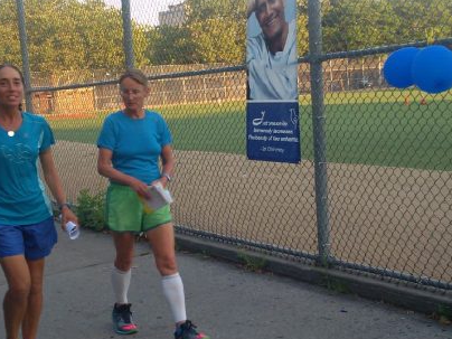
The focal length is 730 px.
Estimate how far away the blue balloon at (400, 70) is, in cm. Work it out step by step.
Opposite edges: (402, 47), (402, 89)
True span ≈ 26.1 cm
Span in pixels = 89 − 47 = 42 px
Depth = focal length × true span / span in pixels = 730 × 26.1 / 42 = 453.6 cm
